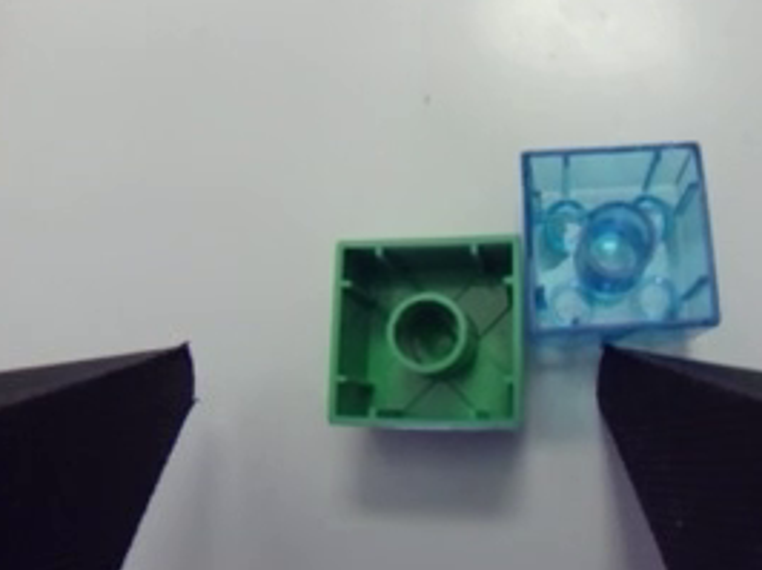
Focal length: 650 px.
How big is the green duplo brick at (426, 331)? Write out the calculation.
Physical span ≈ 3.3 cm
Opposite edges: (426, 242), (426, 428)
Span in the image = 428 - 242 = 186 px
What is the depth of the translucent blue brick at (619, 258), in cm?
11.2
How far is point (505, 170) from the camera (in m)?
0.134
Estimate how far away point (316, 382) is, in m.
0.128
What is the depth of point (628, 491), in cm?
10.7
